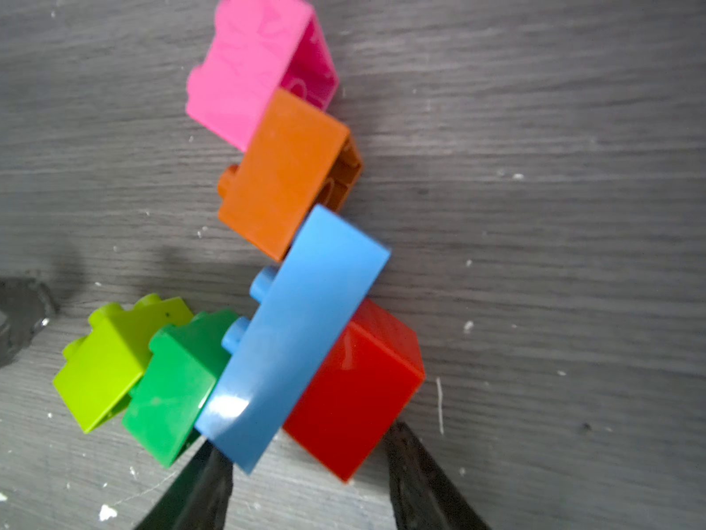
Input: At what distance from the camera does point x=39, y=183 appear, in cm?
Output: Somewhere near 11.1 cm.
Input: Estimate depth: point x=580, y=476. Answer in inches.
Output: Approximately 3.5 in.
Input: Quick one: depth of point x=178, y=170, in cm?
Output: It's about 10.1 cm away.
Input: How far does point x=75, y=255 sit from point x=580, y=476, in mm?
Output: Looks like 189 mm.
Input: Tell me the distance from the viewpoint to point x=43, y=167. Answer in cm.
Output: Its depth is about 11.1 cm.
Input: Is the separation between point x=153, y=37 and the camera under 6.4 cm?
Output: no
